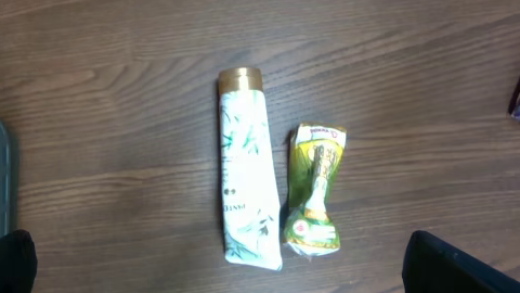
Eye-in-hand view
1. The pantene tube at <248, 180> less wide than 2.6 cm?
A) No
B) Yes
A
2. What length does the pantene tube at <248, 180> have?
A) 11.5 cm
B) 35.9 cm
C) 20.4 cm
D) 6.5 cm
C
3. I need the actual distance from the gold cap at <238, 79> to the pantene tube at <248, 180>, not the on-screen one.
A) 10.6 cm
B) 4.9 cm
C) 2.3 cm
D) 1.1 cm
A
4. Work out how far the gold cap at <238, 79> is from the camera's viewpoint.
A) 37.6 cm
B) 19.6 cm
A
